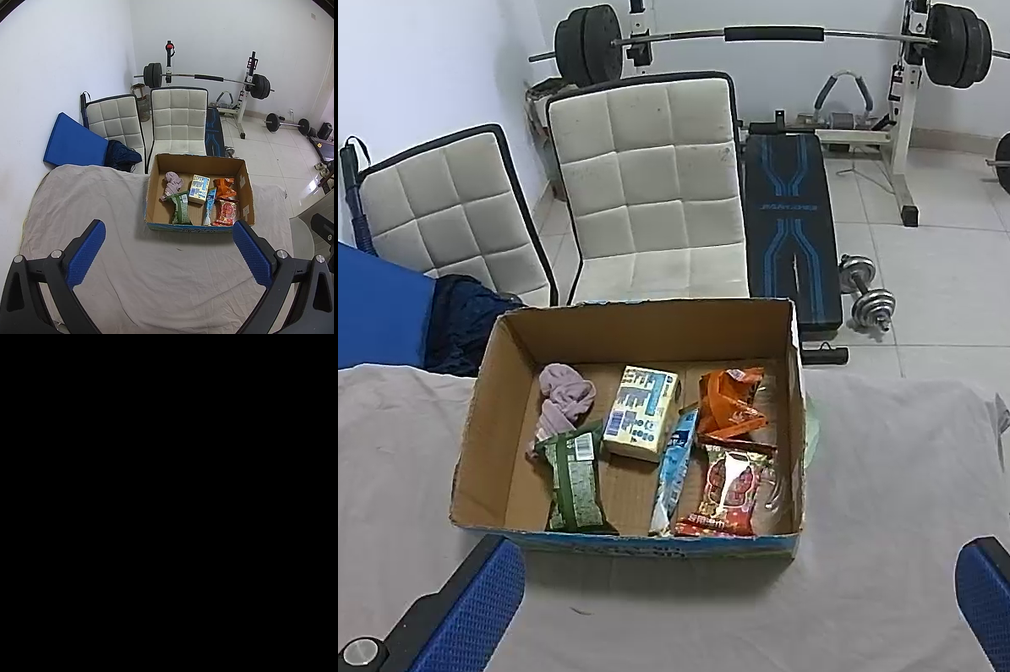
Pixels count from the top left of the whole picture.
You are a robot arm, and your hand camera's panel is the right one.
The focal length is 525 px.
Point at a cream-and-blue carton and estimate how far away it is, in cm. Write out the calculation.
Position in the image: (641, 411)
Opposite edges: (627, 457), (652, 369)
Size in pixels = sqrt((652 - 627)**2 + (457 - 369)**2) = 91 px
Real size ~ 9.7 cm
Depth = focal length * real size / size in pixels = 525 * 9.7 / 91 = 56.0 cm
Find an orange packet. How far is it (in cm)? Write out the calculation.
Position in the image: (734, 399)
Opposite edges: (729, 369), (734, 439)
Size in pixels = sqrt((734 - 729)**2 + (439 - 369)**2) = 70 px
Real size ~ 7.3 cm
Depth = focal length * real size / size in pixels = 525 * 7.3 / 70 = 54.8 cm
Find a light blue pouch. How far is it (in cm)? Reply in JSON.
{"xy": [674, 468], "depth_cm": 52.2}
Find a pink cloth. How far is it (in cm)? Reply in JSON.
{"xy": [563, 396], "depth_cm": 54.5}
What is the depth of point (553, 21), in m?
1.543
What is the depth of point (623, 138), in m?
0.942
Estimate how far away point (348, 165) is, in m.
0.772
